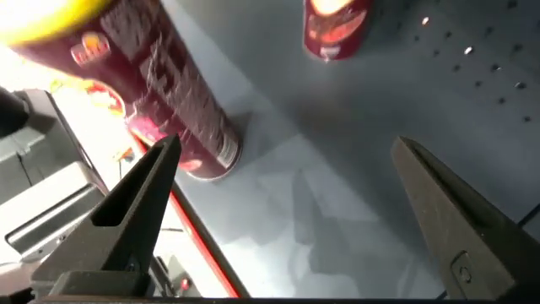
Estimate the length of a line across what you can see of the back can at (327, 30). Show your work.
True size ~ 6.3 cm
Opposite edges: (304, 30), (364, 30)
Size in pixels = 364 - 304 = 60 px
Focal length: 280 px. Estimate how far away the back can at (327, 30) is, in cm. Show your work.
Depth = focal length * true size / size in pixels = 280 * 6.3 / 60 = 29.4 cm
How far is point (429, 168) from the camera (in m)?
0.097
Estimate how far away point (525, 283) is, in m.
0.060
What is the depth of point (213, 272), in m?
0.267
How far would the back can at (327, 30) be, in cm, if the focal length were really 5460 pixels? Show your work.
Depth = focal length * true size / size in pixels = 5460 * 6.3 / 60 = 573.3 cm
